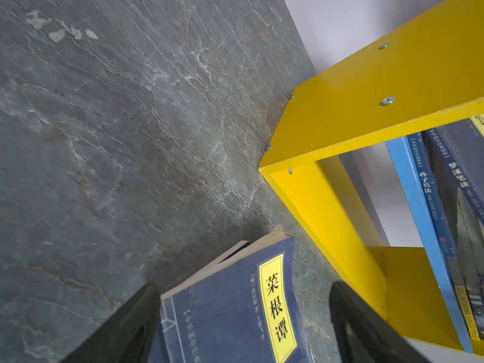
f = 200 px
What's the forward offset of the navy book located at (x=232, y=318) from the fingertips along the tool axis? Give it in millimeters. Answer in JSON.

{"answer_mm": 37}

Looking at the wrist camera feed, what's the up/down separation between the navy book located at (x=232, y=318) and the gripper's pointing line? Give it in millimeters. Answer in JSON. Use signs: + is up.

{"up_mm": -78}

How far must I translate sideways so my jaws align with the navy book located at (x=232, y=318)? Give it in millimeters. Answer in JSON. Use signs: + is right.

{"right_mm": -6}

